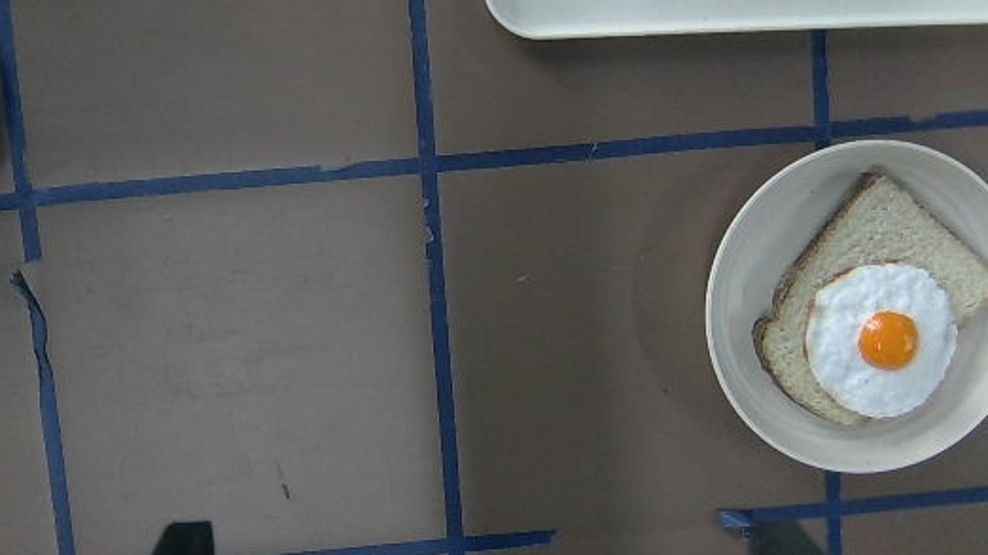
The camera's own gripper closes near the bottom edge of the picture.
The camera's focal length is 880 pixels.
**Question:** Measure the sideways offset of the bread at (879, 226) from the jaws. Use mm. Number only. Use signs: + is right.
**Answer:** +262

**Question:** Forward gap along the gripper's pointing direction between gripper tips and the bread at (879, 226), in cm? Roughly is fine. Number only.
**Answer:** 36

